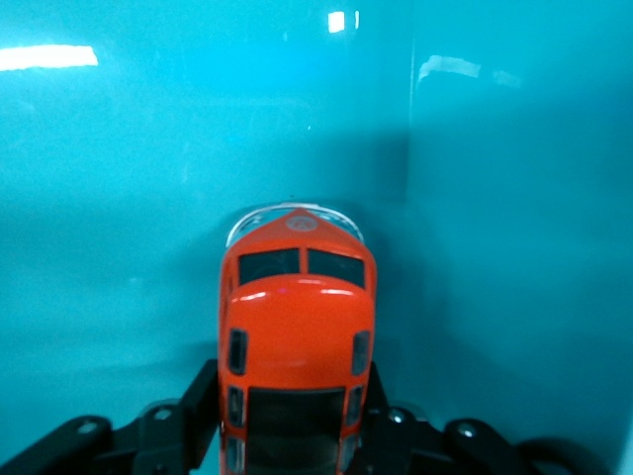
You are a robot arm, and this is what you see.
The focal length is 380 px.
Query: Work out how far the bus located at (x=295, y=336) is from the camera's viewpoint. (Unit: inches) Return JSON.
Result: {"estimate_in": 4.0}
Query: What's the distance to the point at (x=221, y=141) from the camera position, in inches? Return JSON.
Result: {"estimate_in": 5.8}
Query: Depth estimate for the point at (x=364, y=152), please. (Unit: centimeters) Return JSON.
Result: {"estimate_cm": 15.6}
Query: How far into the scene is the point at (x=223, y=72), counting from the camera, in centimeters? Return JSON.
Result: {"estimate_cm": 14.0}
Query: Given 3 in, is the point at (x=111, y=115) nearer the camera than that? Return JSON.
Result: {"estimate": false}
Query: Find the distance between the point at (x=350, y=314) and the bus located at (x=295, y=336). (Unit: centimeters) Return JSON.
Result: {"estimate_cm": 1.6}
